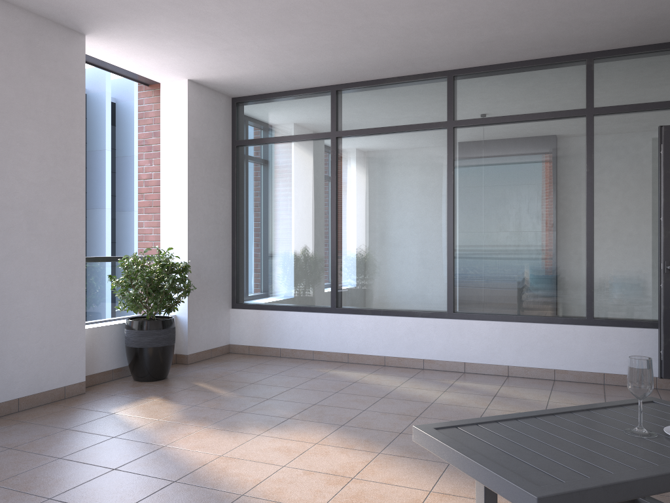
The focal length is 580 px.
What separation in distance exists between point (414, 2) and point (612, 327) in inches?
124

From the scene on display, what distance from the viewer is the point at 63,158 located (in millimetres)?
4514

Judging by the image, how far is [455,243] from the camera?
18.4 feet

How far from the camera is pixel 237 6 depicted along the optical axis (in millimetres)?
4143

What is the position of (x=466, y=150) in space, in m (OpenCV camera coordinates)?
(1.26, -0.97, 5.56)

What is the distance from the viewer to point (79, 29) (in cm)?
458

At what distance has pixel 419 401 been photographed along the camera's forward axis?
4445 millimetres

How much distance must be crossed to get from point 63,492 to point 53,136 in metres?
2.75

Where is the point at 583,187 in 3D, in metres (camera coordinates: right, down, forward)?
(2.21, -0.57, 5.14)

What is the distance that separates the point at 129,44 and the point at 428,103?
280cm

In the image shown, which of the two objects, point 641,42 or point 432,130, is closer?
point 641,42

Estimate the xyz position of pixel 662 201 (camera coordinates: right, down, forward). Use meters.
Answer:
(2.60, -0.40, 4.61)

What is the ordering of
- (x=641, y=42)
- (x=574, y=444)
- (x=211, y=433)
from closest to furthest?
1. (x=574, y=444)
2. (x=211, y=433)
3. (x=641, y=42)

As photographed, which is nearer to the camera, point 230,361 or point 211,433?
point 211,433

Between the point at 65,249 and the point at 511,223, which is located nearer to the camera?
the point at 65,249

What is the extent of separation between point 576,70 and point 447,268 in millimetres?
2119

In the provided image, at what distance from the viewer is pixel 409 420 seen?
3.95m

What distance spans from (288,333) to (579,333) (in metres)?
2.91

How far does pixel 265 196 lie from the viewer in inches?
255

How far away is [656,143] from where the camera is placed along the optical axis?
4.91m

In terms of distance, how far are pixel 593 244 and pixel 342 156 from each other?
2.58m

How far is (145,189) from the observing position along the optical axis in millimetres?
6122

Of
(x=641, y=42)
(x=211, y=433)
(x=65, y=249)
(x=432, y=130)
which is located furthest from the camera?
(x=432, y=130)
